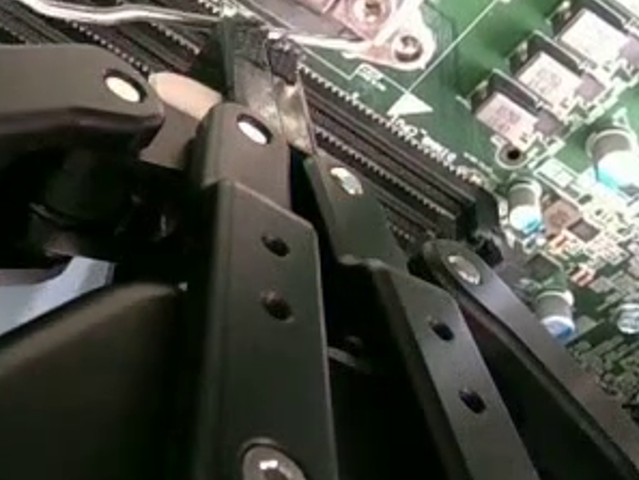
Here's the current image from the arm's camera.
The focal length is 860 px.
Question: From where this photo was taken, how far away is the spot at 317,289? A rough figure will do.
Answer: 0.10m

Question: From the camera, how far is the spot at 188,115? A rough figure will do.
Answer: 0.13m

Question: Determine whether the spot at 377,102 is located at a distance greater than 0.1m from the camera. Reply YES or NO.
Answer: YES

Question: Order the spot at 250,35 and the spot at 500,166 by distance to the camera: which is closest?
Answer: The spot at 250,35

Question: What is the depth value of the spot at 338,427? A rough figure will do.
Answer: 0.09m

